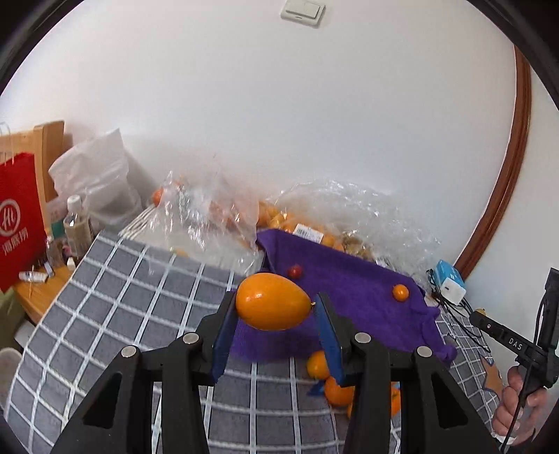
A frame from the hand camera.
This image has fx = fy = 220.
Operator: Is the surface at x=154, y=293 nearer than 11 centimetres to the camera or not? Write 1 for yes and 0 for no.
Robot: 0
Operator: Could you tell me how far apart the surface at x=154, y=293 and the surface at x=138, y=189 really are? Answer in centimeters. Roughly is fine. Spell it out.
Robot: forty-one centimetres
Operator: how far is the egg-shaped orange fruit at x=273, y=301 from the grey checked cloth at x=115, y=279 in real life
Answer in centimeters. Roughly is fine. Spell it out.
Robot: twenty-two centimetres
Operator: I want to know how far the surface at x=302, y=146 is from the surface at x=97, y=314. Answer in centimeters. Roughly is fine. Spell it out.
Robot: forty-eight centimetres
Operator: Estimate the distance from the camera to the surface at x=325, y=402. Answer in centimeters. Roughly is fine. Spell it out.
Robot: eighteen centimetres
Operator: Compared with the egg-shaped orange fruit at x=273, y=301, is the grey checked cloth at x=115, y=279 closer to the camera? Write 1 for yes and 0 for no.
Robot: 0
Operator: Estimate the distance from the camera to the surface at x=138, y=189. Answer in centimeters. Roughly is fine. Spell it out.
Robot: forty-nine centimetres
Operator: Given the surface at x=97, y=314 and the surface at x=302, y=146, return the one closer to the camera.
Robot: the surface at x=97, y=314
